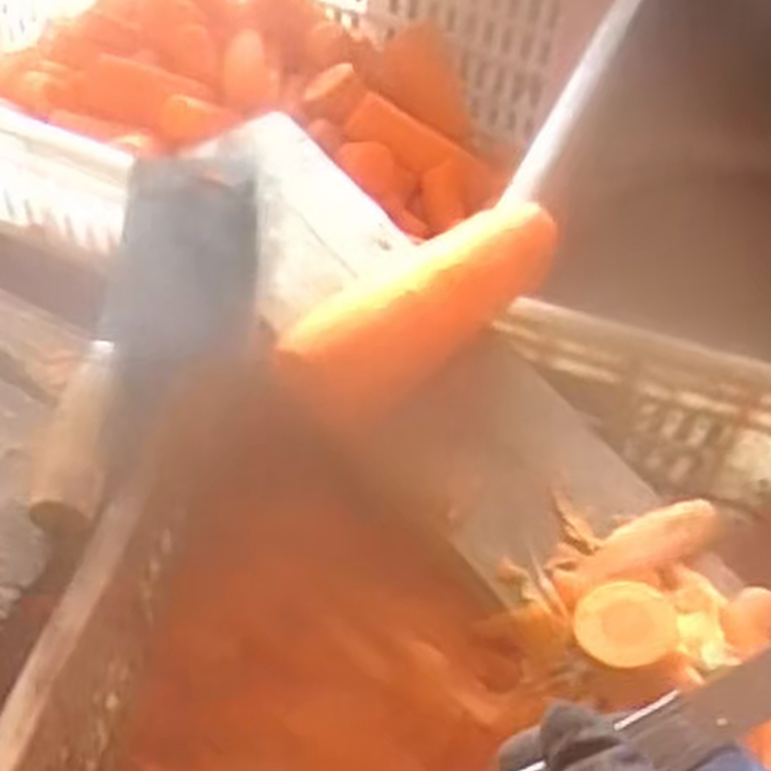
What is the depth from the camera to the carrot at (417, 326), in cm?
61.2
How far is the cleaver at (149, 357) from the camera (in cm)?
62.9
